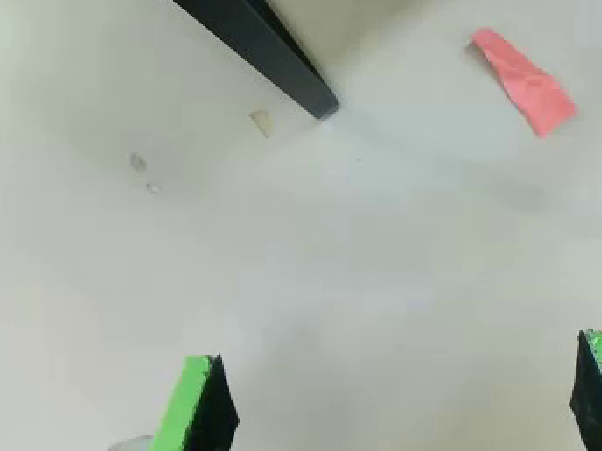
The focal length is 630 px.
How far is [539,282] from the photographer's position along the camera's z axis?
0.226 metres

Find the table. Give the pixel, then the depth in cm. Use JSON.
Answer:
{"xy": [314, 266], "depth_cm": 25.0}

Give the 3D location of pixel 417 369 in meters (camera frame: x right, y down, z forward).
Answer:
(0.044, 0.056, 0.237)

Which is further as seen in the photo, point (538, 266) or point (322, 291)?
point (322, 291)

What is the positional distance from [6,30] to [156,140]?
119 mm

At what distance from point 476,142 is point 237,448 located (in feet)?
0.519

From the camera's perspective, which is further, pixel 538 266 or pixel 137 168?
pixel 137 168

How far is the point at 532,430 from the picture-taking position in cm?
22.4

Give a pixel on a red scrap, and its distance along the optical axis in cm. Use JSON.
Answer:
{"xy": [522, 77], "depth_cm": 23.0}

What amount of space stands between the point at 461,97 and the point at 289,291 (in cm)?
10.2

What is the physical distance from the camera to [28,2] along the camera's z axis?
300 mm

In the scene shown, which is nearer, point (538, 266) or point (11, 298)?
point (538, 266)

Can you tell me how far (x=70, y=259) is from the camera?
0.924 feet

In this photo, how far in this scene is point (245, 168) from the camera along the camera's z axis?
0.260 meters

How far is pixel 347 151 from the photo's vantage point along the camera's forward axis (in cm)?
24.9

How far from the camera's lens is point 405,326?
0.239 m

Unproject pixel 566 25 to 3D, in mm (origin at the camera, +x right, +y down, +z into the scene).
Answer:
(104, -78, 226)

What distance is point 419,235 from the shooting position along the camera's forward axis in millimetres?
239

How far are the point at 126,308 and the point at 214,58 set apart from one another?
115 millimetres
